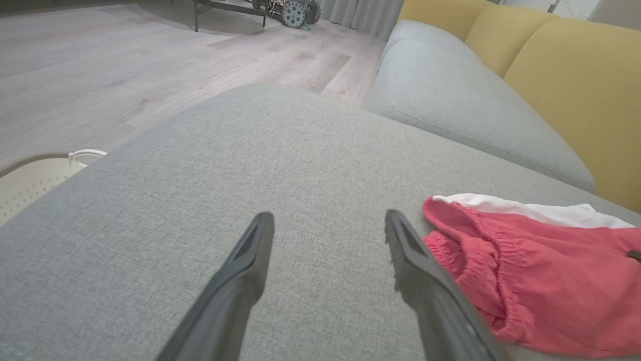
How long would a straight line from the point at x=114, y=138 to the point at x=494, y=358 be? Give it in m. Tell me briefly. Roughly 1.023 meters in a straight line.
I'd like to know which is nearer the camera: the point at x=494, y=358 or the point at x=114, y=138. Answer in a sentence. The point at x=494, y=358 sits closer.
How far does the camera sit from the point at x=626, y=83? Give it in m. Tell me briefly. Somewhere near 0.701 meters.
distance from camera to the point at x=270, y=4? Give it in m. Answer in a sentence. It's 2.616 meters away.
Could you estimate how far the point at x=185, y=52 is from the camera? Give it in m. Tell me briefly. Roughly 1.474 meters from the viewpoint.
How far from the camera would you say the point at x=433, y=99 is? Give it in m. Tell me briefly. Maybe 0.687 meters.
